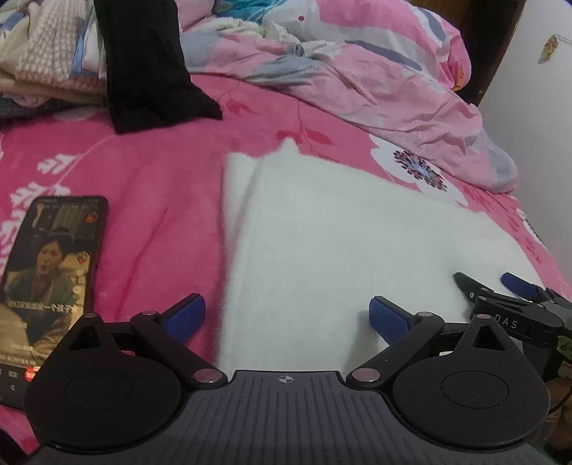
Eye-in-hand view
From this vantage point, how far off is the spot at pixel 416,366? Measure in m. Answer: About 0.060 meters.
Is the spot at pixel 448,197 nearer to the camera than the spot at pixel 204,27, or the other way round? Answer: The spot at pixel 448,197.
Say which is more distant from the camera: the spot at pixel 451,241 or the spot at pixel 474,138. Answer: The spot at pixel 474,138.
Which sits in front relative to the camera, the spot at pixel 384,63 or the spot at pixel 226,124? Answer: The spot at pixel 226,124.
